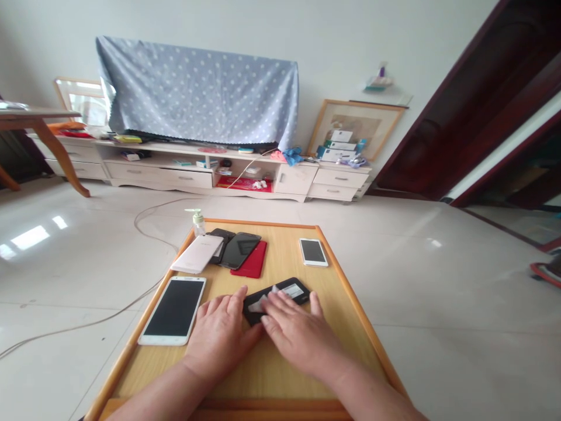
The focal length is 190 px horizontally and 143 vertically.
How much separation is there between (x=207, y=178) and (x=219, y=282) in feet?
4.789

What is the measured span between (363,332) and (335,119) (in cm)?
200.9

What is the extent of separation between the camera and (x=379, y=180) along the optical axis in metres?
2.417

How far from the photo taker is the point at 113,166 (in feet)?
5.136

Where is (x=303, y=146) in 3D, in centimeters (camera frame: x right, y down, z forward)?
(21.4, -84.7, 195.4)

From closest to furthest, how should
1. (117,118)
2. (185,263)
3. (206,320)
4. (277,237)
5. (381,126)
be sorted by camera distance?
(206,320) < (185,263) < (277,237) < (117,118) < (381,126)

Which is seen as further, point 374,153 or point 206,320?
point 374,153

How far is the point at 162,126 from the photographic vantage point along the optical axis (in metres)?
1.481

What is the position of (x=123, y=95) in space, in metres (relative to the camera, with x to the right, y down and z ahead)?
(-1.152, -1.119, 1.286)

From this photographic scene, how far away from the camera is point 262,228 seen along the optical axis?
2.074 feet

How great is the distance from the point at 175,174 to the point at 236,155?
587mm

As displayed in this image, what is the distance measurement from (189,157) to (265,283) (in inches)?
69.87

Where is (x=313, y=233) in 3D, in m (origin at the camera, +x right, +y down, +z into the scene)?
(0.111, 0.105, 0.659)

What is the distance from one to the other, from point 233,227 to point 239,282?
9.84 inches

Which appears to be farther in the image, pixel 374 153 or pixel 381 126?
pixel 374 153

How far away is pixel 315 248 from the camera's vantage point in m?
0.569

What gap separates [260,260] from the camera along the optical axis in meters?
0.490

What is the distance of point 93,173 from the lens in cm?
160.1

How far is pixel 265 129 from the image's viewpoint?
153.4 centimetres

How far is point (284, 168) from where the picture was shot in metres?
1.610

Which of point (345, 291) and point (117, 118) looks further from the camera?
point (117, 118)

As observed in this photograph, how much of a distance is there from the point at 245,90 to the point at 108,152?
4.331 ft

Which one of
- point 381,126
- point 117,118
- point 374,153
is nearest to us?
point 117,118
